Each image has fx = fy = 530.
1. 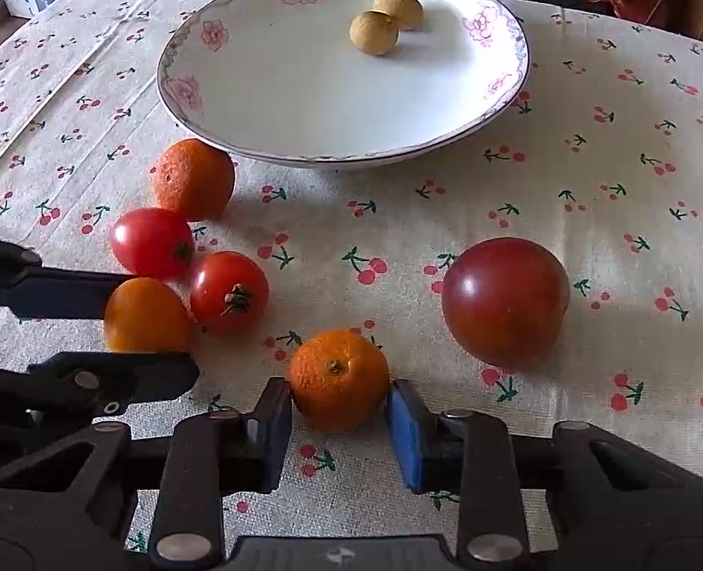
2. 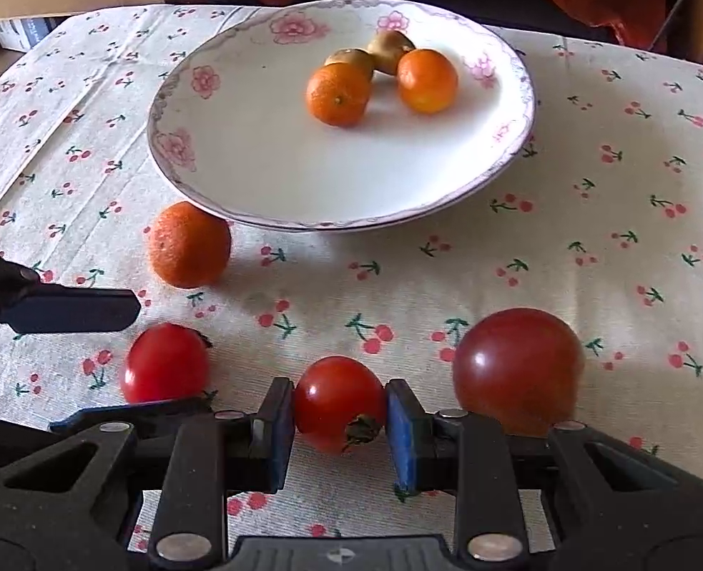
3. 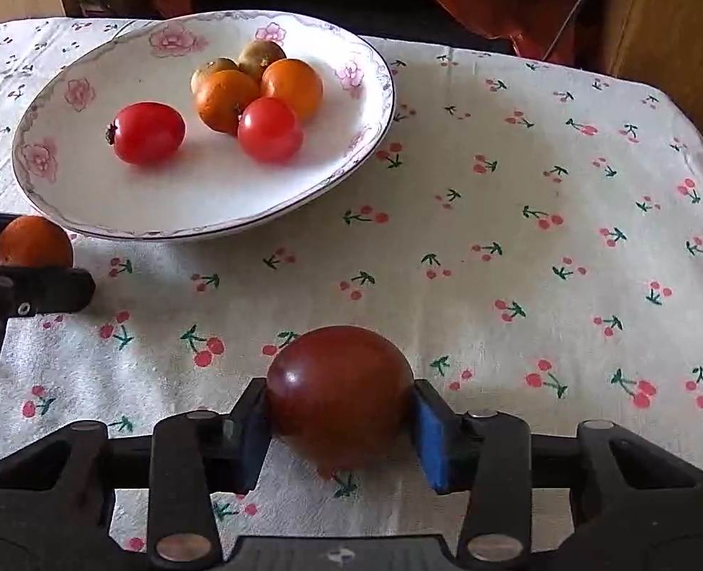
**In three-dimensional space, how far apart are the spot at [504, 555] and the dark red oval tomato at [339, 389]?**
approx 0.071m

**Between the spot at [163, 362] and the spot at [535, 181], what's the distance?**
I'd say 0.182m.

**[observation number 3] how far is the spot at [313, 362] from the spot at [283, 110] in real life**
About 0.135m apart.

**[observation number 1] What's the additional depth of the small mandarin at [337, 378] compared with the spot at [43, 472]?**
by 0.068m

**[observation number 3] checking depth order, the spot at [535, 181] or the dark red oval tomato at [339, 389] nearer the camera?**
The dark red oval tomato at [339, 389] is closest.

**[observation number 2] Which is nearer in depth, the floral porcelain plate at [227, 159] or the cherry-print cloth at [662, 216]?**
It's the cherry-print cloth.

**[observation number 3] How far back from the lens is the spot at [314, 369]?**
Looks like 0.126m.

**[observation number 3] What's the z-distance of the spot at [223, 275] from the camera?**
Its depth is about 0.205m.

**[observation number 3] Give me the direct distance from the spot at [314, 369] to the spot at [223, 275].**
Around 0.093m.

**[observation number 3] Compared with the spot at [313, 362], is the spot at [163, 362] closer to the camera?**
No.

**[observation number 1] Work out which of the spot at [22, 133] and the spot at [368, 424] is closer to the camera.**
The spot at [368, 424].

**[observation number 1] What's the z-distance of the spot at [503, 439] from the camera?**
Maybe 0.088m.

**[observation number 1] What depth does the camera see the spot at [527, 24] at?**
Depth: 0.284m.

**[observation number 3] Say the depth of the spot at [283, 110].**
Roughly 0.221m from the viewpoint.

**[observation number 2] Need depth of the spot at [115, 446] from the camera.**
Approximately 0.078m.

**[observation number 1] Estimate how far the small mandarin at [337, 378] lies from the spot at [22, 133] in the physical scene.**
I'd say 0.260m.

